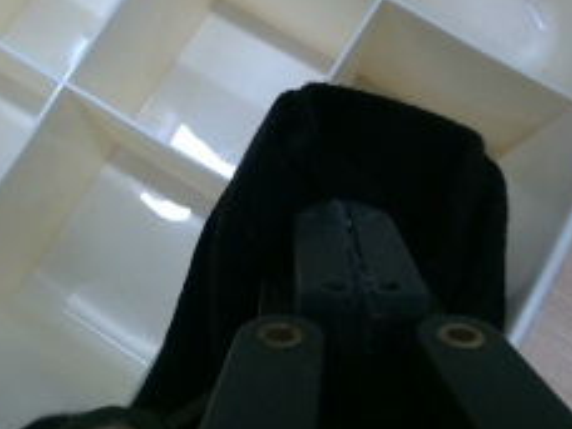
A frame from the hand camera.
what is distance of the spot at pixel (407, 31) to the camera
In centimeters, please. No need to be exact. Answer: 15 centimeters from the camera.
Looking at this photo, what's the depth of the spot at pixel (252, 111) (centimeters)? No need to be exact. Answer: The camera is 19 centimeters from the spot at pixel (252, 111).
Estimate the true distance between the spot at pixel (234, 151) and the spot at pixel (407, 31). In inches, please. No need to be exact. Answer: About 3 inches.
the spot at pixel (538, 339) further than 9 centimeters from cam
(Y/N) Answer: Y.
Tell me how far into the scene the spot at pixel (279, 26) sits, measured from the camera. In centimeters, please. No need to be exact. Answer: Approximately 19 centimeters.
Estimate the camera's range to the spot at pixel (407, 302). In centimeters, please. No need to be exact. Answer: The spot at pixel (407, 302) sits about 8 centimeters away.
